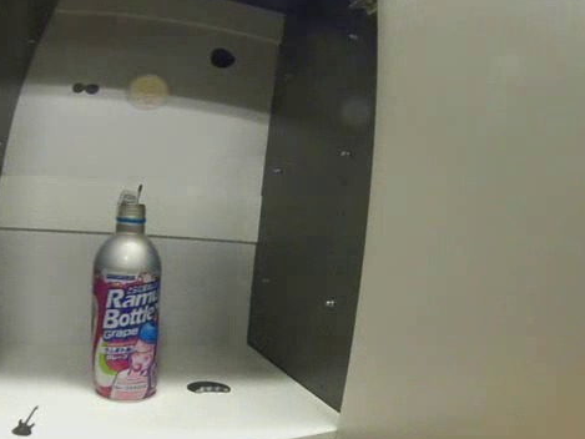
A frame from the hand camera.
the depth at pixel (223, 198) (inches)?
about 21.1 inches
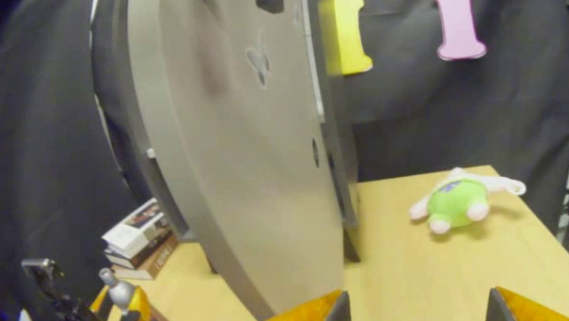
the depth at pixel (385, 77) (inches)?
about 26.4 inches
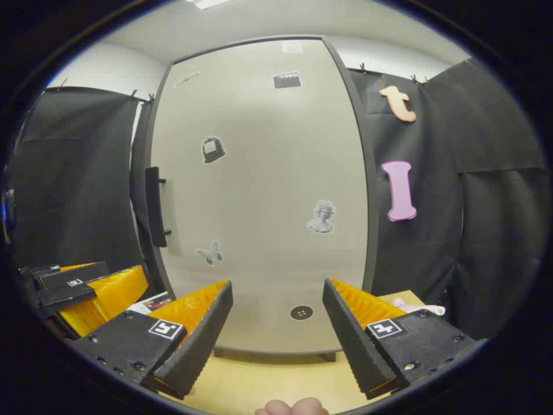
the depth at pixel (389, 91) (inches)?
about 24.2 inches
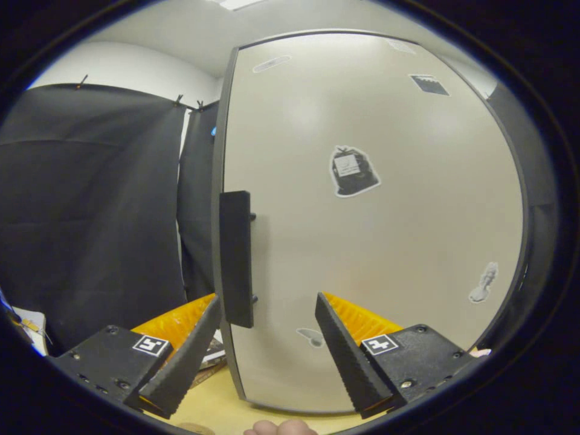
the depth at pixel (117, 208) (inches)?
about 20.2 inches
